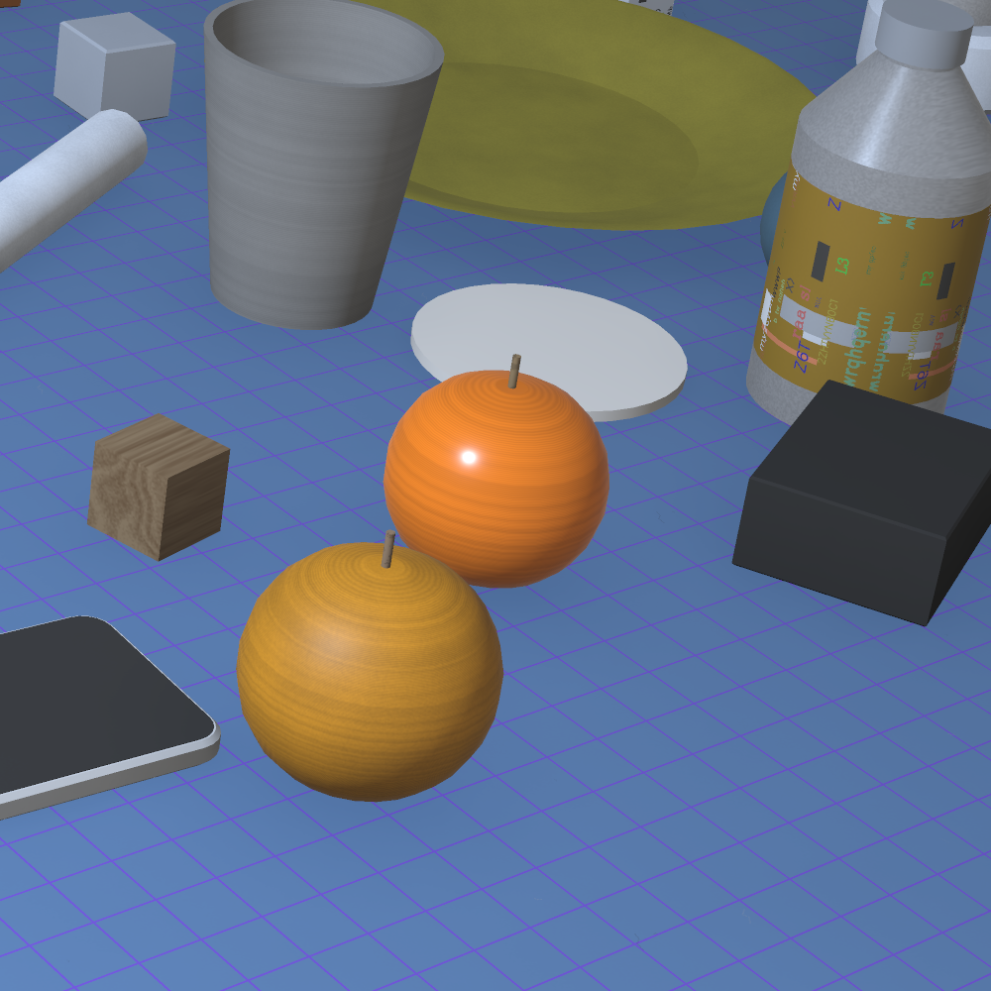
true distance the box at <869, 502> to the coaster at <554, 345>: 17 cm
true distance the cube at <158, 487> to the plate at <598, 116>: 41 cm
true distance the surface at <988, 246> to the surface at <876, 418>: 24 cm
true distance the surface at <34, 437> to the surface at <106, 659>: 14 cm
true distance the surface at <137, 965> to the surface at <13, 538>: 21 cm
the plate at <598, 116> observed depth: 135 cm
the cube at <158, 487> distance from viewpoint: 100 cm
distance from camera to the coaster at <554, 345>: 116 cm
